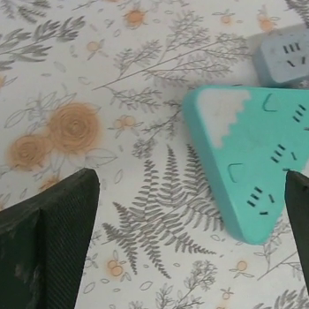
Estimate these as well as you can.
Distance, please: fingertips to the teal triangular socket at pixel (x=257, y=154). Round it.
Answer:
6in
